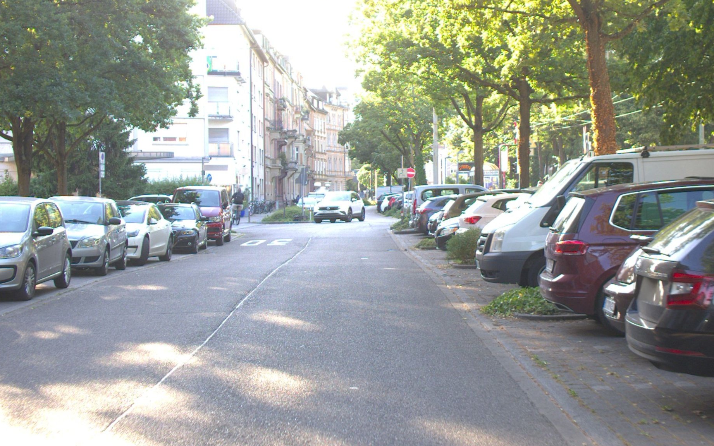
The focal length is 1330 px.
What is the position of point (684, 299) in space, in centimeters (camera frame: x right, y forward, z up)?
(211, 858, -49)

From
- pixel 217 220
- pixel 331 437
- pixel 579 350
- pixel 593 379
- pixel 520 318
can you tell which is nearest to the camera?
pixel 331 437

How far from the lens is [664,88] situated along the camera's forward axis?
32835mm

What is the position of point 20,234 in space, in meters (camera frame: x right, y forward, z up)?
(-4.85, 19.13, -0.16)

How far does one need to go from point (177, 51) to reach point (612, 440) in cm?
3865

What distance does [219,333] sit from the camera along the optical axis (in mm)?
14309

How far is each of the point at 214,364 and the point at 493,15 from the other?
18504 millimetres

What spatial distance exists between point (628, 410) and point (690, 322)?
111 centimetres

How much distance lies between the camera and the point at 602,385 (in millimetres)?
10541

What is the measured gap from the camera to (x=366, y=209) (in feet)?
225

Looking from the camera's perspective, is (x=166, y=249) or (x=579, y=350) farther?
(x=166, y=249)

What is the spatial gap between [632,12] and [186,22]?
19732 mm

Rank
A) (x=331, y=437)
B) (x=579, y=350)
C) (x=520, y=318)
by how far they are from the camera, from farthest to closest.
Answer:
(x=520, y=318), (x=579, y=350), (x=331, y=437)

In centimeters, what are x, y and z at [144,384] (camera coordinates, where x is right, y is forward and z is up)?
(-169, 1059, -128)

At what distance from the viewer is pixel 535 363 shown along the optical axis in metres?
11.9

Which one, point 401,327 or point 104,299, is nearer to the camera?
point 401,327

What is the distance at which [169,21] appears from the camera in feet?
144

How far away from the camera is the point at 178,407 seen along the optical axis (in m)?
9.28

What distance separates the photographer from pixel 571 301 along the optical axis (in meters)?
13.8

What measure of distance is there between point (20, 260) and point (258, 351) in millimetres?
7204

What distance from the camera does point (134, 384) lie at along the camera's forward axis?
10.5 meters

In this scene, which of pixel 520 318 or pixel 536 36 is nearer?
pixel 520 318

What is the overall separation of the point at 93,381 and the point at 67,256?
10192 mm
